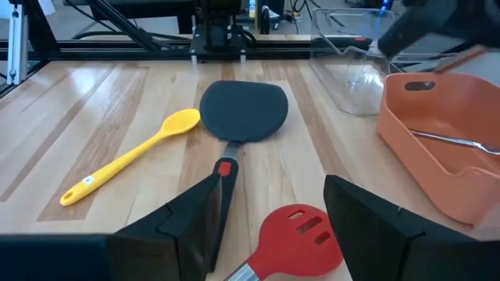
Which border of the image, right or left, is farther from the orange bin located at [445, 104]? left
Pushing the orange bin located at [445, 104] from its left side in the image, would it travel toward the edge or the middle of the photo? the edge
